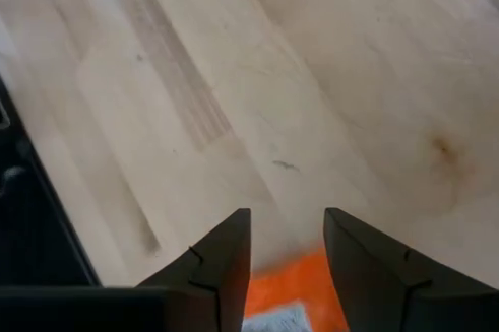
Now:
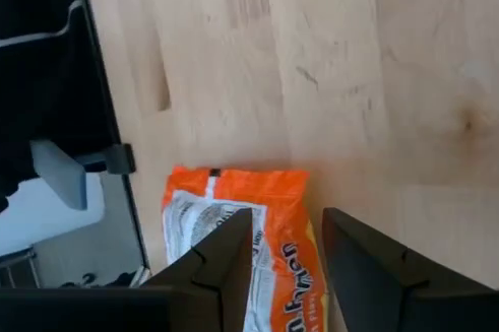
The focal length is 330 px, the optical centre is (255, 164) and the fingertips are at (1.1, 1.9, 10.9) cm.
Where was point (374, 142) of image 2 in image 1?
[371, 198]
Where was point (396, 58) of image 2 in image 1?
[360, 125]
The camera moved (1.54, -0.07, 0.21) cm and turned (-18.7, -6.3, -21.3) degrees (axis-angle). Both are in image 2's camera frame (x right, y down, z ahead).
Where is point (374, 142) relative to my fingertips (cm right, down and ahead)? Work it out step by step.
Match in image 1: (371, 198)
Lens distortion: small
Corrected for the turn = (371, 198) rotated by (18.7, 6.3, 21.3) degrees = (412, 140)
Parallax in x = 412 − 374 = 38 px
Pixels from centre = 412 − 255 = 157 px
Depth = (focal length × move right − pixels from centre × move ahead) / parallax = (330 × 1.54 − 157 × 0.21) / 38 = (508.2 − 32.97) / 38 = 475.23 / 38 = 12.5 cm
Right of the camera = (x − centre x) × depth / focal length = (374 − 255) × 12.5 / 330 = 4.5 cm
Down from the camera = (y − centre y) × depth / focal length = (142 − 164) × 12.5 / 330 = -0.8 cm
Offset = (right, down, depth) − fingertips = (4.5, -0.8, 12.5) − (1.1, 1.9, 10.9) = (3.4, -2.7, 1.6) cm
Between the fingers? no
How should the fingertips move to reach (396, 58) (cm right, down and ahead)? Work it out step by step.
Match in image 1: (360, 125)
Lens distortion: small
Corrected for the turn = (360, 125) rotated by (18.7, 6.3, 21.3) degrees = (441, 61)
Parallax in x = 441 − 396 = 45 px
Pixels from centre = 441 − 255 = 186 px
Depth = (focal length × move right − pixels from centre × move ahead) / parallax = (330 × 1.54 − 186 × 0.21) / 45 = (508.2 − 39.06) / 45 = 469.14 / 45 = 10.4 cm
Right of the camera = (x − centre x) × depth / focal length = (396 − 255) × 10.4 / 330 = 4.4 cm
Down from the camera = (y − centre y) × depth / focal length = (58 − 164) × 10.4 / 330 = -3.3 cm
Offset = (right, down, depth) − fingertips = (4.4, -3.3, 10.4) − (1.1, 1.9, 10.9) = (3.3, -5.2, -0.5) cm
Between the fingers? no
